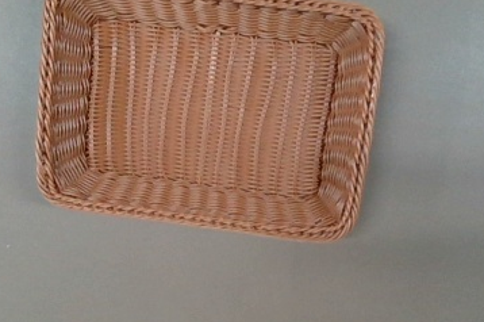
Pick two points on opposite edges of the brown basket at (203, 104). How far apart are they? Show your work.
Actual span ~ 34.4 cm
Opposite edges: (40, 84), (371, 126)
Span in the image = sqrt((371 - 40)**2 + (126 - 84)**2) = 334 px
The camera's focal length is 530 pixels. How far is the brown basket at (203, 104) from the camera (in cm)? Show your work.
Depth = focal length * actual span / span in the image = 530 * 34.4 / 334 = 54.6 cm
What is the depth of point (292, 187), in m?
0.606
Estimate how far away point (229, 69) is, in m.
0.586
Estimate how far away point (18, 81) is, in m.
0.603
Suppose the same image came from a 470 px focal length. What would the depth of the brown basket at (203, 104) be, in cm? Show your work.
Depth = focal length * actual span / span in the image = 470 * 34.4 / 334 = 48.4 cm
